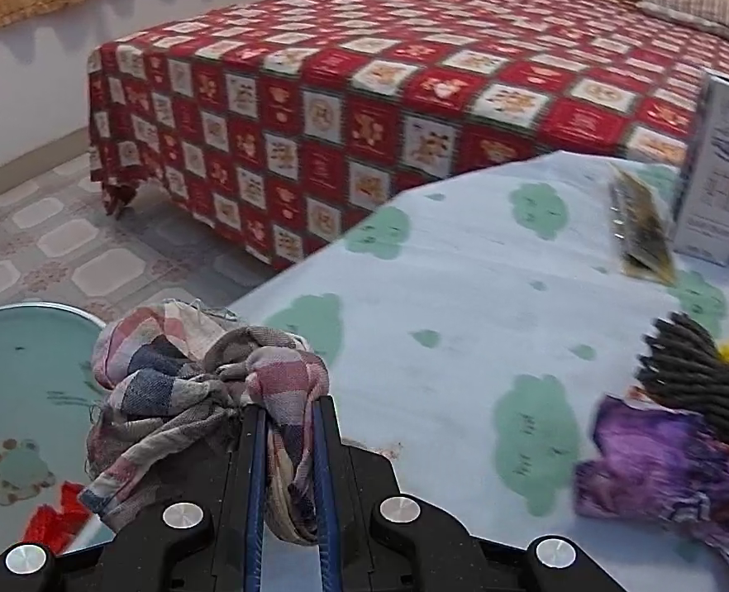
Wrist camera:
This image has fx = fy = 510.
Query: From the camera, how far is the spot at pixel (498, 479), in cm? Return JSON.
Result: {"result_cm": 19.9}
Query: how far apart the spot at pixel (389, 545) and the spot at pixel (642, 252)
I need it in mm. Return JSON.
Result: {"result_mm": 303}
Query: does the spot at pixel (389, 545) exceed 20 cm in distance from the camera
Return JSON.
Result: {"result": false}
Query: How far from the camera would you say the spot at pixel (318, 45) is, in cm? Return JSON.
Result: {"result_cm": 79.1}
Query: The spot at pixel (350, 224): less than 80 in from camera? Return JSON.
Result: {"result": true}
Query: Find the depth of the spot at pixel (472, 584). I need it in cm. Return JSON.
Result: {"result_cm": 6.0}
